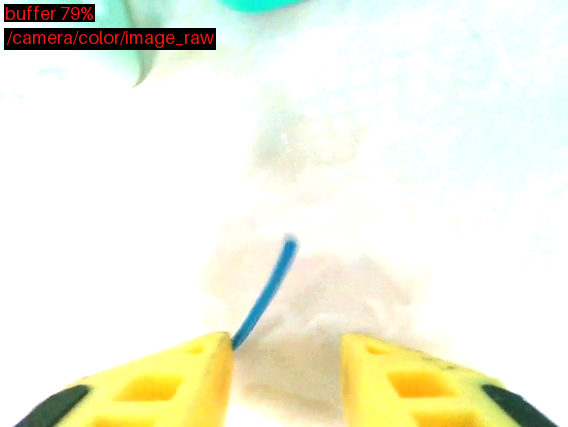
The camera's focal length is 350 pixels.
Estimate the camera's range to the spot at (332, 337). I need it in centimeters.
9.4 cm, roughly.

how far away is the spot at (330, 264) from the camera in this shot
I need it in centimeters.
Approximately 9.5 cm.

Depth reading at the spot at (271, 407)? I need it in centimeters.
I'd say 9.7 cm.

